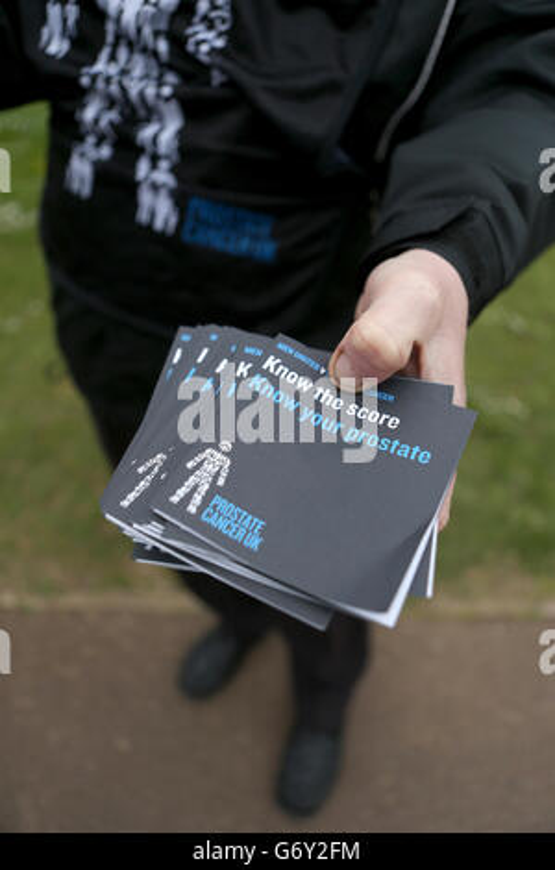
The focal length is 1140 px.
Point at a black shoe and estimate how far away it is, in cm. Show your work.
Location: (308, 769)
Edges: (295, 815), (320, 732)
Size in the image = √((320 − 295)² + (815 − 732)²) = 87 px
Real size ≈ 18.0 cm
Depth = focal length × real size / size in the image = 1140 × 18.0 / 87 = 235.9 cm
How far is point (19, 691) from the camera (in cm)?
252.9
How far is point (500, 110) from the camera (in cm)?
151.9
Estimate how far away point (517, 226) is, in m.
1.500
